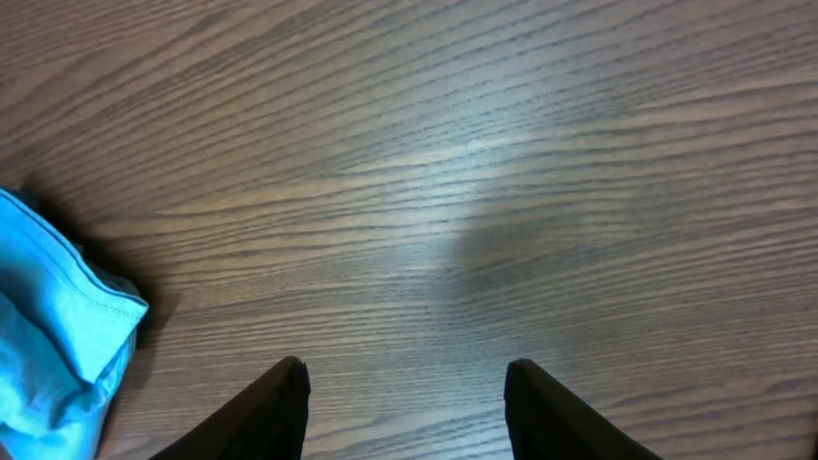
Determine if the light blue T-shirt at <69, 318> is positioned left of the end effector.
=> yep
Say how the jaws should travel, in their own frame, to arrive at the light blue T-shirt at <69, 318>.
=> 23.0cm left, 10.1cm down, 15.5cm forward
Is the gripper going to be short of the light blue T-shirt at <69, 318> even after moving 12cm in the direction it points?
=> yep
